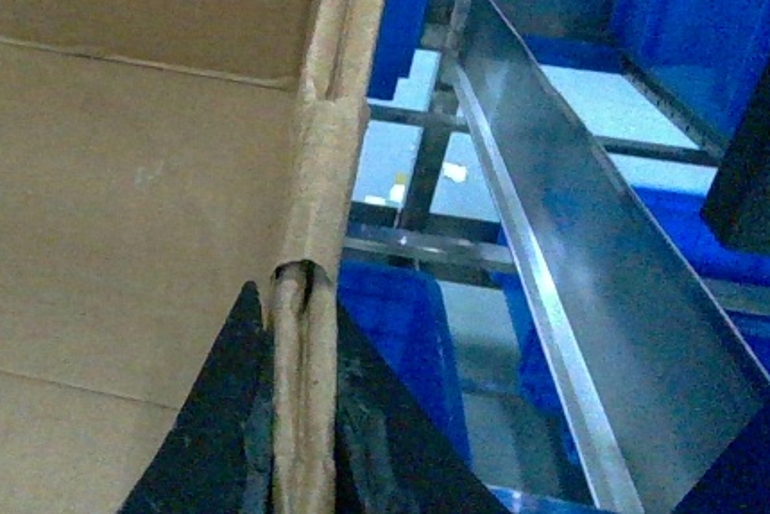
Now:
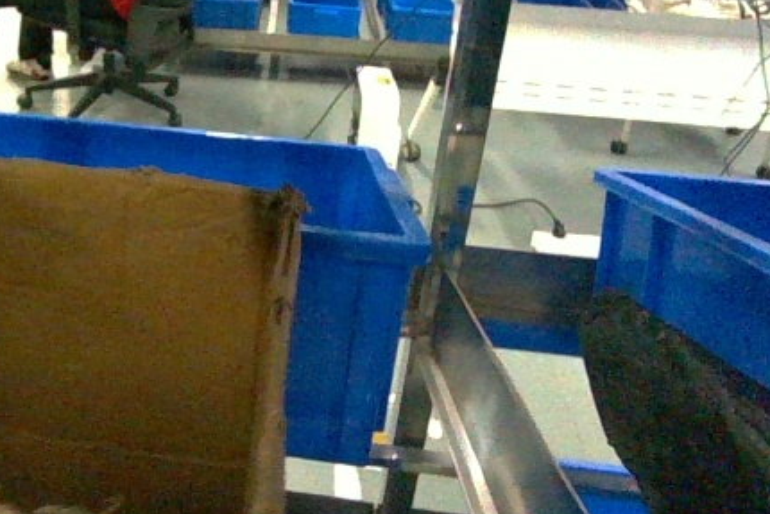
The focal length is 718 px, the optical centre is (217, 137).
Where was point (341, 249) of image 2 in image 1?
out of view
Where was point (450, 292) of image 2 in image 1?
[480, 4]
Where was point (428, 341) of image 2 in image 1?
[457, 53]
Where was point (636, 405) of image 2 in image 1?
on the gripper
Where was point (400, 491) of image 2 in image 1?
[422, 196]
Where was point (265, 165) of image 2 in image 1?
out of view
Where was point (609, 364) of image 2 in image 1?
on the gripper
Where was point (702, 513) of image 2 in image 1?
on the gripper
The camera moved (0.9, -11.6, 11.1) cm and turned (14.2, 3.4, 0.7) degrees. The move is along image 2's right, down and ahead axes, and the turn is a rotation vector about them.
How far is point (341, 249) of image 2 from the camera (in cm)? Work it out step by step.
Same point in image 1: out of view, so can't triangulate
Estimated depth ≈ 47.6 cm
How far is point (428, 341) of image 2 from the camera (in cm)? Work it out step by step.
Same point in image 1: (457, 53)
Lens distortion: small
With the camera's turn undone = (457, 53) rotated by (-14.2, -3.4, -0.7) degrees = (411, 229)
Shift in y = 229 - 341 = -112 px
Pixels from centre = 229 - 137 = 92 px
Depth = (focal length · move down - pixels from centre · move ahead) / shift = (718 · (-11.6) - 92 · 11.1) / (-112) = (-8328.8 - 1021.2) / (-112) = -9350 / (-112) = 83.5 cm
